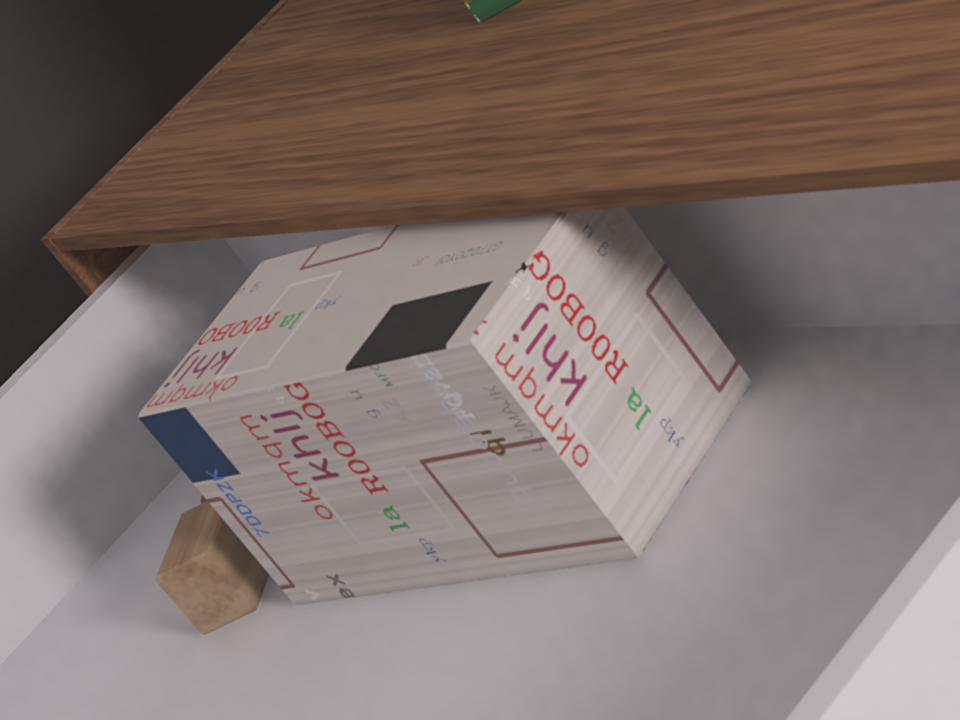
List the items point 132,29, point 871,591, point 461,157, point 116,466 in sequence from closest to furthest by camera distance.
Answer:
point 871,591, point 461,157, point 116,466, point 132,29

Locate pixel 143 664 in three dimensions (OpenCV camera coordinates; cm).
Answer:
(-9.4, 8.5, 86.1)

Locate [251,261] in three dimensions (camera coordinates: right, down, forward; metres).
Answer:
(-0.072, -0.031, 0.966)

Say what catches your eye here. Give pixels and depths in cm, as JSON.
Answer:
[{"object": "block", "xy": [210, 571], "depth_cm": 83.8}]

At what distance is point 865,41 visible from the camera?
684 millimetres

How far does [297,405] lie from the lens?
762 millimetres

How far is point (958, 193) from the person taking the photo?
2.269ft

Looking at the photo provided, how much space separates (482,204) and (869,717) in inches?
9.90

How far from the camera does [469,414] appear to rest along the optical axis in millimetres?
728

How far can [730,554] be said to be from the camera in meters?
0.710

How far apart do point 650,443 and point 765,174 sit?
10.4 centimetres

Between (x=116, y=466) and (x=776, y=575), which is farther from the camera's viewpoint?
(x=116, y=466)

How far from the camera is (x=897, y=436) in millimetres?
706

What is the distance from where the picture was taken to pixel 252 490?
2.625 feet

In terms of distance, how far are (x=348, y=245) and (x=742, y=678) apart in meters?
0.195

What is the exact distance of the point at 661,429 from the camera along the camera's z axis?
746 mm

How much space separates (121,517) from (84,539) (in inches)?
0.56

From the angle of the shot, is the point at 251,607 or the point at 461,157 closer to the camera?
the point at 461,157
